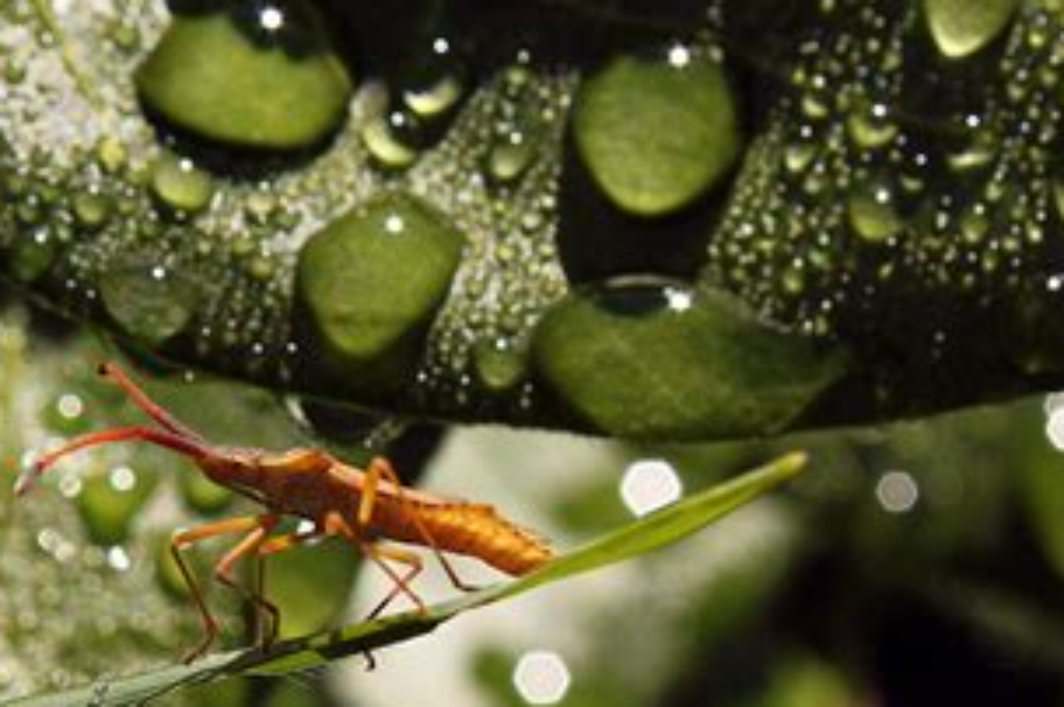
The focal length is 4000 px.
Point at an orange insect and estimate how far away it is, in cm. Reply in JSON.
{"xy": [316, 505], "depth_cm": 8.9}
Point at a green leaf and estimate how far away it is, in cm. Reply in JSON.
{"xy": [316, 645], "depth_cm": 8.3}
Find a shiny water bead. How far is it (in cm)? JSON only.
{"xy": [246, 78], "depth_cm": 9.1}
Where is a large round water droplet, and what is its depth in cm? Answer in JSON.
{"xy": [677, 362], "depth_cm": 8.8}
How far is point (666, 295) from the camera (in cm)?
8.9
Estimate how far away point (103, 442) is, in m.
0.09
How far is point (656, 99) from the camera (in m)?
0.09
